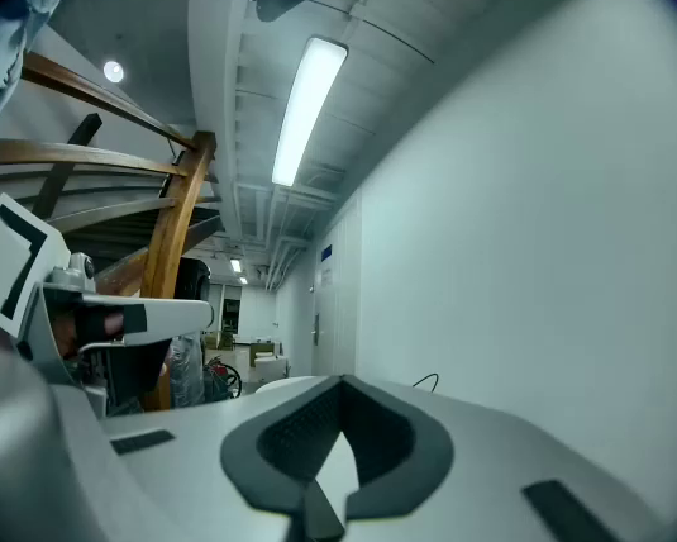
What's the z-distance of the surface at 270,117 from the camera? Report lengths in m. Approximately 1.16 metres.
What's the range from the camera to the surface at 337,299? Report lengths in m. Approximately 1.50 metres.
Depth of the surface at 275,348 from the viewer? Report lengths in m. Approximately 3.71 metres.
Is the surface at 254,246 nearer to the point the photo was taken from than the surface at 315,312? No.
I'm wondering how far the surface at 375,256 is from the surface at 337,299. Report lengths in m. Approximately 0.55 metres.
closer one? the surface at 215,299 / the surface at 375,256 The surface at 375,256.
Distance between the surface at 270,117 and the surface at 254,246 please
Report lengths in m. Approximately 2.08 metres.
